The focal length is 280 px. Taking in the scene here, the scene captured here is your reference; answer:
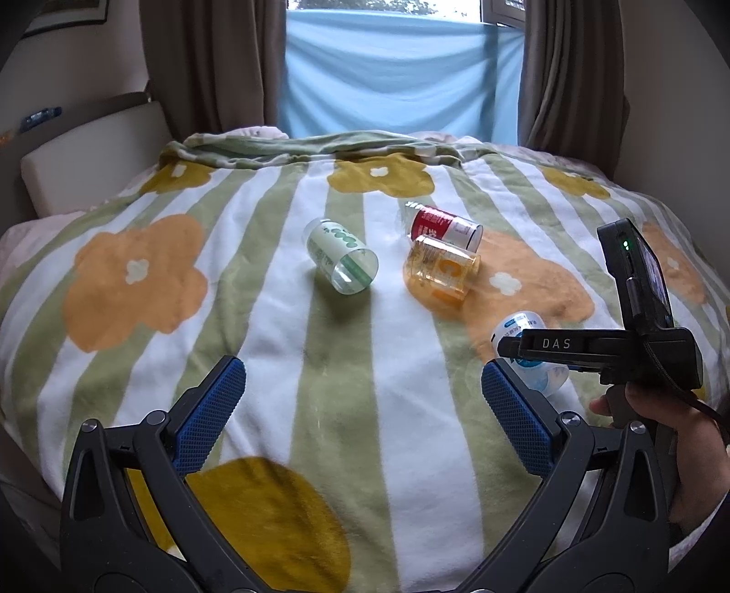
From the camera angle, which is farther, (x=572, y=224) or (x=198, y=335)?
(x=572, y=224)

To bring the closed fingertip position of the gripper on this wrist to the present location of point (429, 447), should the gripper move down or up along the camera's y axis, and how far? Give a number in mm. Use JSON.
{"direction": "down", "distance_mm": 99}

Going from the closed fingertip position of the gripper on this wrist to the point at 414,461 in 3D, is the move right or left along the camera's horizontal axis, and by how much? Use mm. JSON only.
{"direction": "right", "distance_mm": 39}

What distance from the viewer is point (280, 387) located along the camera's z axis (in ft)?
0.78

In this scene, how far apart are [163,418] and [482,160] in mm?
807

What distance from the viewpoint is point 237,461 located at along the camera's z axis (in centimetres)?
17.9

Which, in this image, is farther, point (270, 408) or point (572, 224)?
point (572, 224)

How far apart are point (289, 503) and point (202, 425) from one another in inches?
5.80

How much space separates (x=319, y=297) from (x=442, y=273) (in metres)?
0.15

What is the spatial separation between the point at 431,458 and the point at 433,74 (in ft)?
4.17

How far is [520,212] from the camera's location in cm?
50.5

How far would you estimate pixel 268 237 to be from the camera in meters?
0.44

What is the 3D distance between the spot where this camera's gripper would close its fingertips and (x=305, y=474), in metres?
0.13

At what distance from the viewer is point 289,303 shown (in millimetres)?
327

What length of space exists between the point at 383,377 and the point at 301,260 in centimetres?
21.5

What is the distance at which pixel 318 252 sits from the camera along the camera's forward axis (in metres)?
0.34

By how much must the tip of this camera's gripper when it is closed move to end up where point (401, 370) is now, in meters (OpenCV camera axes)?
(0.035, 0.050, 0.123)

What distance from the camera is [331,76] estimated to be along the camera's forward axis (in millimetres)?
927

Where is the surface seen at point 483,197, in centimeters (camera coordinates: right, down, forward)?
(25.6, -17.7, 55.3)

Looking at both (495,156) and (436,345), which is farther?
(495,156)

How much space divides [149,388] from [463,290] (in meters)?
0.38

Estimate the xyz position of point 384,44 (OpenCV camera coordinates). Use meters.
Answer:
(0.083, -0.953, 0.845)

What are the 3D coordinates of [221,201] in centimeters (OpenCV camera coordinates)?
(-28.6, -15.6, 49.7)

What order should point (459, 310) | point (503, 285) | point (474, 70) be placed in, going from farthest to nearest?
1. point (474, 70)
2. point (503, 285)
3. point (459, 310)

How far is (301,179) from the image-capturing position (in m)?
0.59

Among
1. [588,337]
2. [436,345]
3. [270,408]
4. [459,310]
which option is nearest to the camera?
[588,337]

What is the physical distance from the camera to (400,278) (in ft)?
1.19
